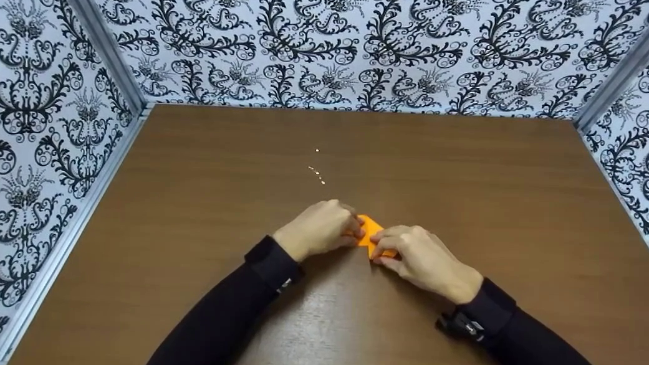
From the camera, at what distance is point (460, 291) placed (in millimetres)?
477

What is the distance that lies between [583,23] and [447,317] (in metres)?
0.666

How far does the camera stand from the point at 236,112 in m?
0.908

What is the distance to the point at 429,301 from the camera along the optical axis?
21.98 inches

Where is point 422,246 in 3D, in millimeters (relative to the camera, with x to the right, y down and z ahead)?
(152, 100, 509)

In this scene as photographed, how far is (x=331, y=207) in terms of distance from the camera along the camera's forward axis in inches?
21.46

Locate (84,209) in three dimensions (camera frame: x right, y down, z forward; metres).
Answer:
(-0.547, 0.061, 0.730)

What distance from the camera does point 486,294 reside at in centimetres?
46.8

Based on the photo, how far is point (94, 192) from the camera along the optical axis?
76.0 cm

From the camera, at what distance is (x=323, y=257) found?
60.7 cm

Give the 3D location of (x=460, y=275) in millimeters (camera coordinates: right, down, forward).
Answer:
(201, 137, 487)

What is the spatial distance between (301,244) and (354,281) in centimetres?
14.1

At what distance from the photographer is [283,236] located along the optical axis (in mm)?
502

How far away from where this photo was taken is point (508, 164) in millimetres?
817
